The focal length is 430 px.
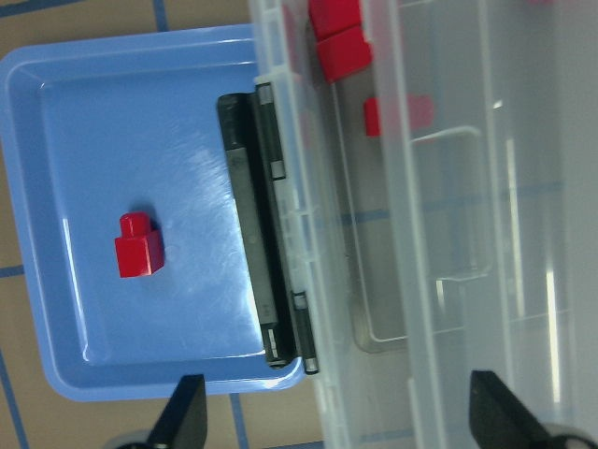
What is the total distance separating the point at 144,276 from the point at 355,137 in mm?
249

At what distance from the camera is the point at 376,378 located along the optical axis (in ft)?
1.465

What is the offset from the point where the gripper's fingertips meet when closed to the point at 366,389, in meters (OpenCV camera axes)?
(0.055, 0.112, 0.289)

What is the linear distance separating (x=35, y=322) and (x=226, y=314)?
0.184 meters

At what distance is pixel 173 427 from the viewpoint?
113 mm

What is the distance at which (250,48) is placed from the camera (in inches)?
14.96

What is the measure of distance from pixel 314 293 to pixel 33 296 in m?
0.311

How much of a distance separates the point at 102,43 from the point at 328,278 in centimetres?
30.1

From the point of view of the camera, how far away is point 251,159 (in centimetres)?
26.2

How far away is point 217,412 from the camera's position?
45.9 cm

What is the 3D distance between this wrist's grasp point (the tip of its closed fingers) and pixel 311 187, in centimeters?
12.5

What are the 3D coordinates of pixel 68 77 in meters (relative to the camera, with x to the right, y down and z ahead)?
(-0.215, -0.138, 0.400)

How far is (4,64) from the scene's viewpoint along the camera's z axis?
38.2 centimetres

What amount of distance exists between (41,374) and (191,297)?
18.5cm

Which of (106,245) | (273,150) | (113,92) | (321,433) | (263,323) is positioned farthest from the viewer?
(321,433)

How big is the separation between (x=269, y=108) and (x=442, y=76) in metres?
0.220

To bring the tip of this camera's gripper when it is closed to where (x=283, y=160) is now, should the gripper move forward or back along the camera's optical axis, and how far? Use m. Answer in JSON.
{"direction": "forward", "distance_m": 0.086}

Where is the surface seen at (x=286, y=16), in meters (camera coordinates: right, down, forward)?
(-0.008, -0.114, 0.236)

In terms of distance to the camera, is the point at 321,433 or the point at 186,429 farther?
the point at 321,433

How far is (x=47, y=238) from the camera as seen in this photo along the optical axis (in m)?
0.419

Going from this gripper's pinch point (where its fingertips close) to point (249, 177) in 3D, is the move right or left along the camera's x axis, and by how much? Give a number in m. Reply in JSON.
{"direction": "left", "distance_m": 0.044}

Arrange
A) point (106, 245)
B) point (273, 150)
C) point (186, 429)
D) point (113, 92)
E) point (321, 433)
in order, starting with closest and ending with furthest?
point (186, 429) < point (273, 150) < point (113, 92) < point (106, 245) < point (321, 433)

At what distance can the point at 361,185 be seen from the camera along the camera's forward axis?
0.411 m

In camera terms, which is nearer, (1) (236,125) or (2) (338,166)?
(1) (236,125)

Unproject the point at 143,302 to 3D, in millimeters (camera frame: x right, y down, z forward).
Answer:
(-161, 78, 441)

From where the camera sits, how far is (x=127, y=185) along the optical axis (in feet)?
1.379

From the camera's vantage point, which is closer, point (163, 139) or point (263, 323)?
point (263, 323)
